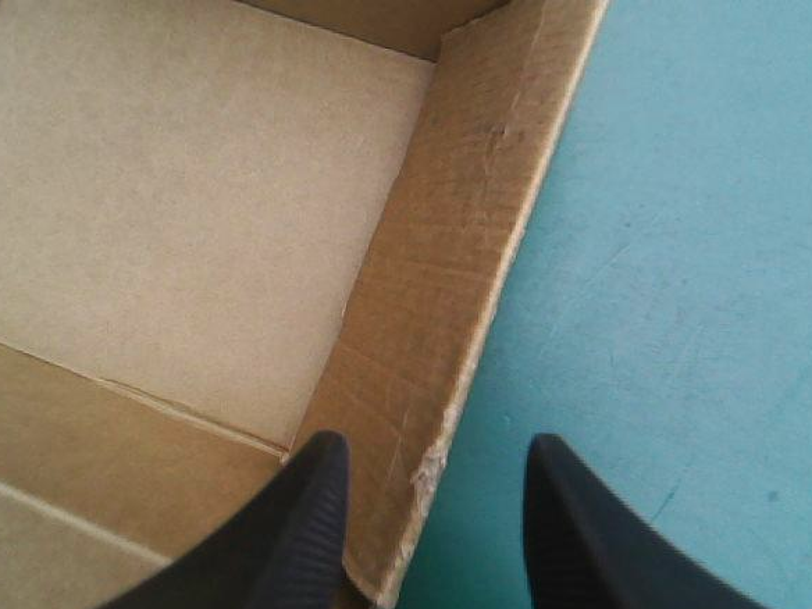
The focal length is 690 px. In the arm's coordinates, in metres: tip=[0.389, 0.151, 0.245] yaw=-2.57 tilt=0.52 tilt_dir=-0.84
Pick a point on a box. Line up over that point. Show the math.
Box: pixel (257, 209)
Where the gripper would land: (461, 439)
Gap right in the picture ≈ -0.088 m
Gap up in the picture ≈ 0.094 m
Picture right, in the arm's axes = (cos(yaw), sin(yaw)) = (cos(-2.57), sin(-2.57)) = (-0.841, -0.541)
Picture up, in the arm's axes = (-sin(yaw), cos(yaw)) = (0.541, -0.841)
Move = gap right * picture right + gap up * picture up = -0.088 * (-0.841, -0.541) + 0.094 * (0.541, -0.841) = (0.125, -0.031) m
Target = tip + move = (0.389, 0.151) + (0.125, -0.031) = (0.514, 0.120) m
Length of the move = sqrt(0.125^2 + (-0.031)^2) = 0.129 m
Lined up before moving (within 0.02 m)? 0.129 >= 0.02, so no
